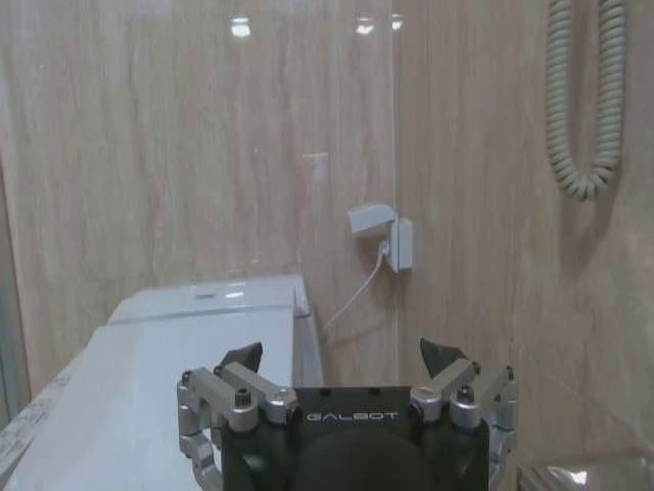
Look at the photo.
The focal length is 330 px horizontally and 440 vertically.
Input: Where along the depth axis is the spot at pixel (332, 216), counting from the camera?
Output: 895 millimetres.
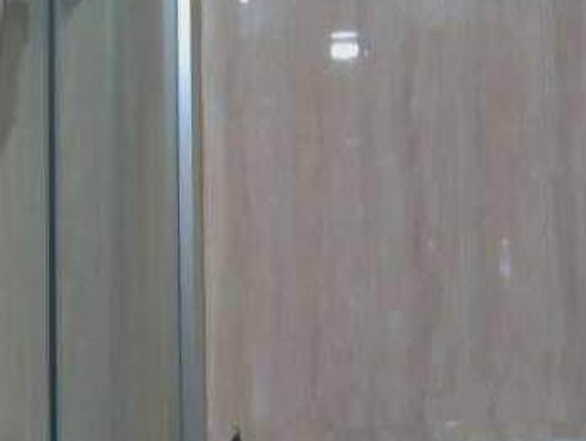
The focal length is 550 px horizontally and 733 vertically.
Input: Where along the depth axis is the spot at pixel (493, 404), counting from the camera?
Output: 825 millimetres.
